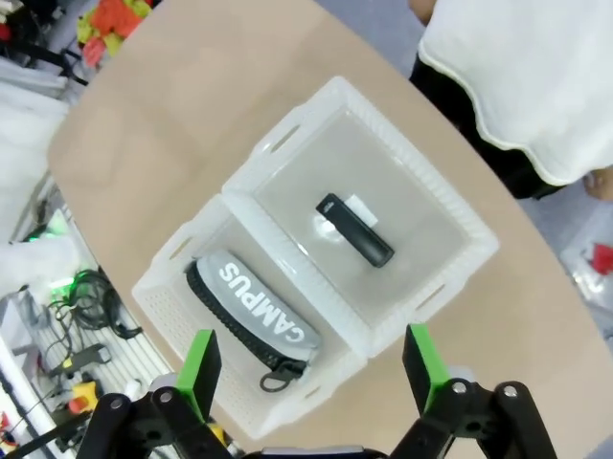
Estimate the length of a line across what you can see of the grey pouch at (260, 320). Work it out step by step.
Real size: about 20.4 cm
Edge pixels: (213, 253), (300, 376)
Size in the image = sqrt((300 - 213)^2 + (376 - 253)^2) = 151 px
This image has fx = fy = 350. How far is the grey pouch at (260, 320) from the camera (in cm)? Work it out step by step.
Distance = focal length * real size / size in the image = 350 * 20.4 / 151 = 47.3 cm
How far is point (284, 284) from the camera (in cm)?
49.5
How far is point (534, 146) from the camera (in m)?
0.427
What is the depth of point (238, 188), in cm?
45.4
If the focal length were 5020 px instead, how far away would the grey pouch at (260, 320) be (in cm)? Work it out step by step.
Distance = focal length * real size / size in the image = 5020 * 20.4 / 151 = 678.2 cm
